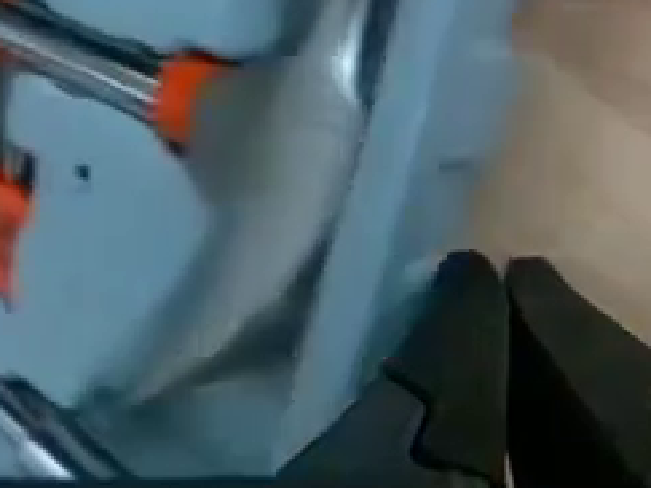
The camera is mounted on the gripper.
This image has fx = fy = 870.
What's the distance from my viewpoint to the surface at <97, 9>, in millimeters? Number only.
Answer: 120
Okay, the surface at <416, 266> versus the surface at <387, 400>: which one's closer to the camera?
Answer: surface at <387, 400>
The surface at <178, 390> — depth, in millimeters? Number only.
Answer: 122
